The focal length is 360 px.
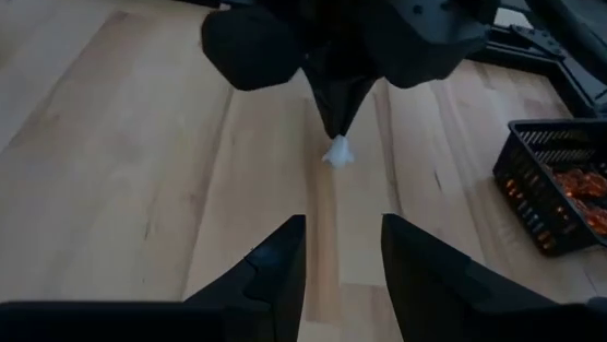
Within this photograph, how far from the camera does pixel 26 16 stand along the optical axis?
0.332 metres

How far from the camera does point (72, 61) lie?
306 millimetres

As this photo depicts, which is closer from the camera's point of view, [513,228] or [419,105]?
[513,228]

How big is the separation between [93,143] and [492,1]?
0.272 meters

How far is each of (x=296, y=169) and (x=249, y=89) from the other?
91mm

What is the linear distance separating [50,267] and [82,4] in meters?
0.289

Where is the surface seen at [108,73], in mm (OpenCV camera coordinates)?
(-169, -84, 305)

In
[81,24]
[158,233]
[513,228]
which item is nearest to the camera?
[158,233]

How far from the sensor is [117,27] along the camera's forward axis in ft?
1.140

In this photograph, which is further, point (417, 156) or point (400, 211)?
point (417, 156)

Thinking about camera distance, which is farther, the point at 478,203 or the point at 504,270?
the point at 478,203

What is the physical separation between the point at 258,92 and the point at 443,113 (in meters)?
0.191

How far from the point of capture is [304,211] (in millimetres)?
255

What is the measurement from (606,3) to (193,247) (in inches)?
173.51

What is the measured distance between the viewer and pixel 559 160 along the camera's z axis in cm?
32.6

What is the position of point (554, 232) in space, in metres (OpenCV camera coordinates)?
(0.182, 0.044, 0.251)

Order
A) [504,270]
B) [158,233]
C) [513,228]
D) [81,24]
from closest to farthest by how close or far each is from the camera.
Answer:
[158,233]
[504,270]
[513,228]
[81,24]

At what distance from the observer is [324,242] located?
0.243m

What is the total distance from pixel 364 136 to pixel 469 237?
0.121 metres

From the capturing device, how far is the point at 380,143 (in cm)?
31.5

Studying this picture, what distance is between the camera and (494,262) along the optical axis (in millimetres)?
258

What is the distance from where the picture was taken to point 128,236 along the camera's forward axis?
0.720 feet

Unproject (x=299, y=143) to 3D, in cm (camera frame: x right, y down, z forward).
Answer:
(-0.3, -2.3, 29.6)
